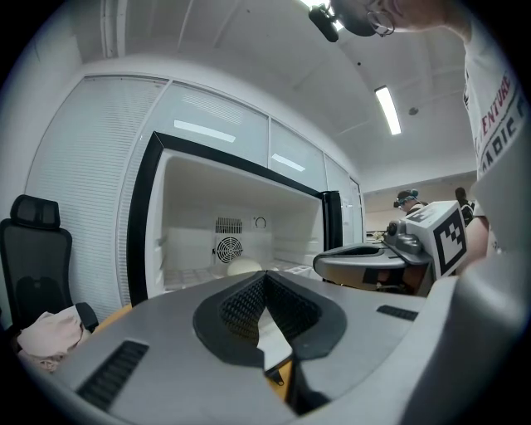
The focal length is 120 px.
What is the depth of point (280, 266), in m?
0.35
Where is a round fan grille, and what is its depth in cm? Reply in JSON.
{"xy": [229, 248], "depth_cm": 34.8}
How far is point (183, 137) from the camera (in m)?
0.73
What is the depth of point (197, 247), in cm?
30.0
